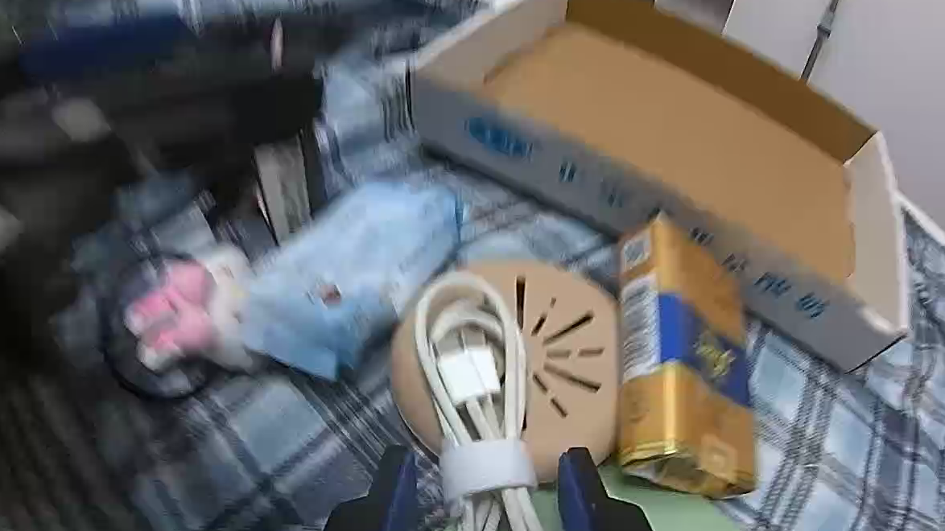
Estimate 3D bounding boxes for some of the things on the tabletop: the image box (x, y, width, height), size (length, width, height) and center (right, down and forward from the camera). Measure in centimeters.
light blue packet: [241, 182, 219, 198], [8.0, 4.5, 3.4], [-4.0, 0.4, 16.6] cm

